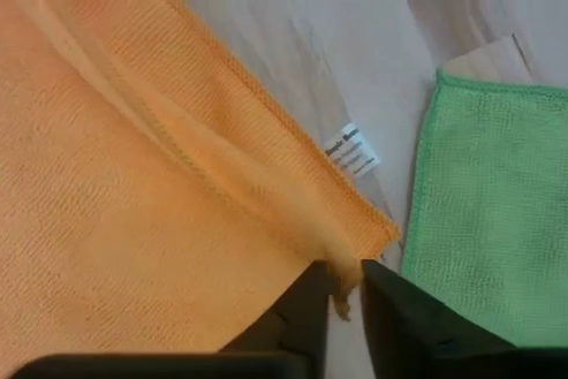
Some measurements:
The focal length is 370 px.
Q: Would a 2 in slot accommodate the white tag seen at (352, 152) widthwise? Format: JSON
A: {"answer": true}
